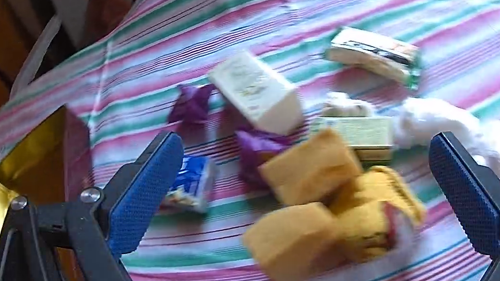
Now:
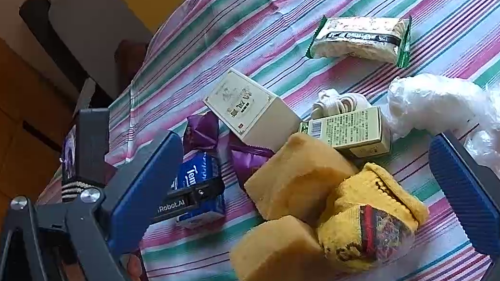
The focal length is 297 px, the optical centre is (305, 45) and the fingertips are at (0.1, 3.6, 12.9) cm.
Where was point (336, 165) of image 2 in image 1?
[354, 162]
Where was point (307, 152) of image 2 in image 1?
[340, 146]
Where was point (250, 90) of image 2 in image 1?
[266, 75]
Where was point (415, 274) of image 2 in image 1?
[405, 269]
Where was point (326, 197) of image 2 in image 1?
[338, 190]
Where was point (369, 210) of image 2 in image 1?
[388, 205]
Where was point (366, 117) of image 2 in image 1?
[379, 125]
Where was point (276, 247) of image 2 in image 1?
[305, 231]
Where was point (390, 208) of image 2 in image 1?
[403, 206]
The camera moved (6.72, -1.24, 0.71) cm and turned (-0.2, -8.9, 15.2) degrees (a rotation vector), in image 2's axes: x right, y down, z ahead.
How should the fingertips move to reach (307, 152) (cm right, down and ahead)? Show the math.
In image 1: (340, 146)
Lens distortion: small
Without the rotation = (340, 146) rotated by (0.2, 8.9, -15.2) degrees = (414, 129)
Shift in x = 414 - 307 = 107 px
Pixels from centre = 414 - 305 = 109 px
Depth = (focal length × move right - pixels from centre × move ahead) / shift = (297 × 6.72 - 109 × 0.71) / 107 = (1995.84 - 77.39) / 107 = 1918.45 / 107 = 17.9 cm
Right of the camera ≈ 0.1 cm
Down from the camera ≈ 6.7 cm
From the fingertips = (right, down, depth) - fingertips = (0.1, 6.7, 17.9) - (0.1, 3.6, 12.9) = (0.0, 3.1, 5.0) cm
Would closing now pinch that exact spot? no
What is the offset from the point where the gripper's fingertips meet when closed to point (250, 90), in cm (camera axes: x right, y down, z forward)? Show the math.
In image 1: (266, 75)
Lens distortion: small
Without the rotation = (266, 75) rotated by (0.2, 8.9, -15.2) degrees = (321, 77)
Shift in x = 321 - 250 = 71 px
Pixels from centre = 321 - 305 = 16 px
Depth = (focal length × move right - pixels from centre × move ahead) / shift = (297 × 6.72 - 16 × 0.71) / 71 = (1995.84 - 11.36) / 71 = 1984.48 / 71 = 28.0 cm
Right of the camera = (x - centre x) × depth / focal length = (250 - 305) × 28.0 / 297 = -5.2 cm
Down from the camera = (y - centre y) × depth / focal length = (90 - 45) × 28.0 / 297 = 4.2 cm
From the fingertips = (right, down, depth) - fingertips = (-5.2, 4.2, 28.0) - (0.1, 3.6, 12.9) = (-5.3, 0.6, 15.1) cm
Would closing now pinch that exact spot? no
